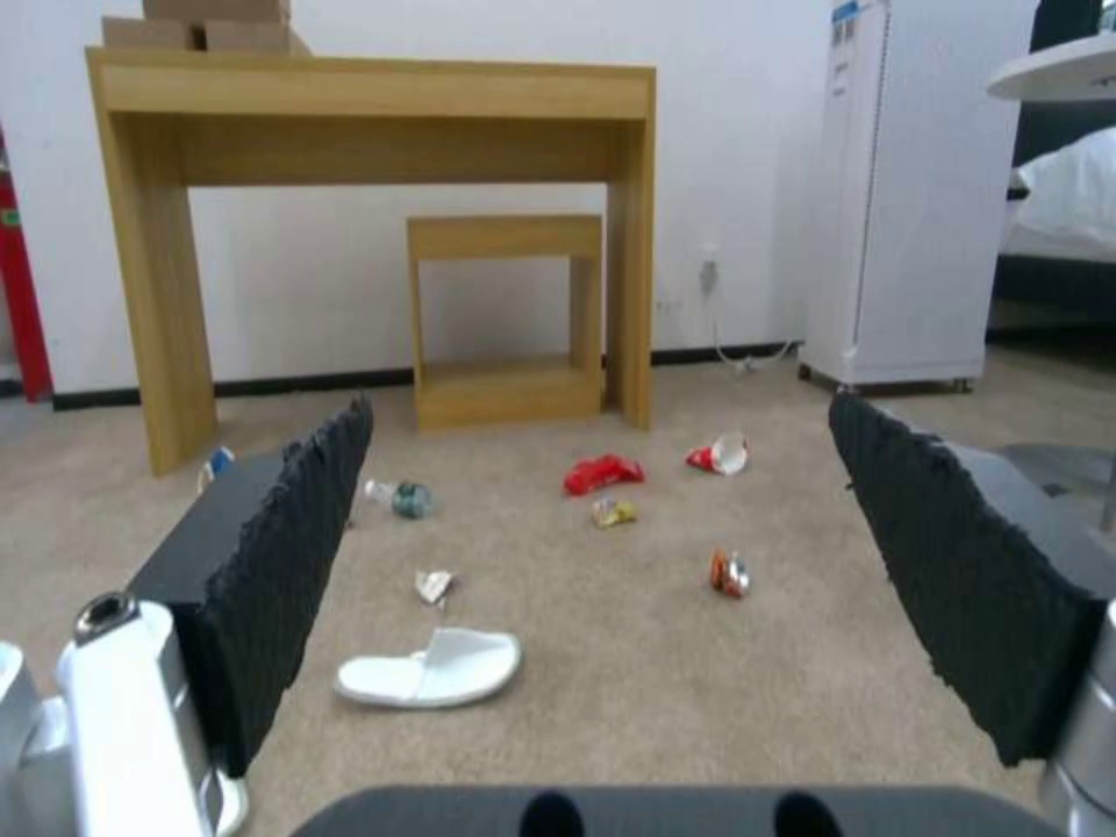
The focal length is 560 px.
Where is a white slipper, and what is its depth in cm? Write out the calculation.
Pixel: (466, 666)
Edges: (340, 668), (516, 668)
Apparent size = 516 - 340 = 176 px
Actual size ≈ 26.1 cm
Depth = focal length * actual size / apparent size = 560 * 26.1 / 176 = 83.0 cm
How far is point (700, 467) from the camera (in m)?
1.46
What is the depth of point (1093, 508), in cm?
122.5
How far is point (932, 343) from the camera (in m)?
1.91
